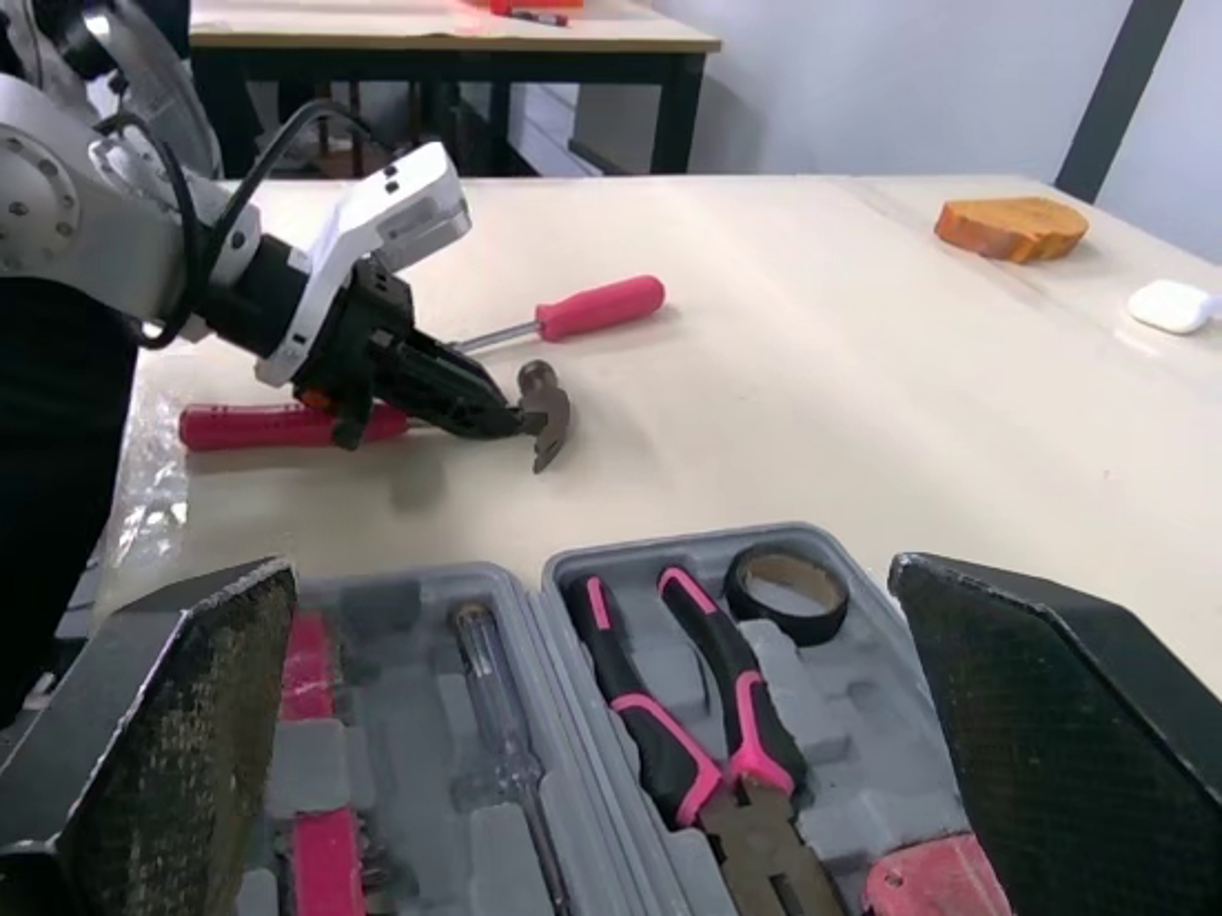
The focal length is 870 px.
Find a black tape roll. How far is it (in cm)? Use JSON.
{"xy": [770, 564], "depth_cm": 31.6}
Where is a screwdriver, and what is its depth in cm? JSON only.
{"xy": [628, 300], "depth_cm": 49.3}
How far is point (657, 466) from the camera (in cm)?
38.8
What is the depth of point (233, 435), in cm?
38.6
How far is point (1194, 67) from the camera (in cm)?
68.9
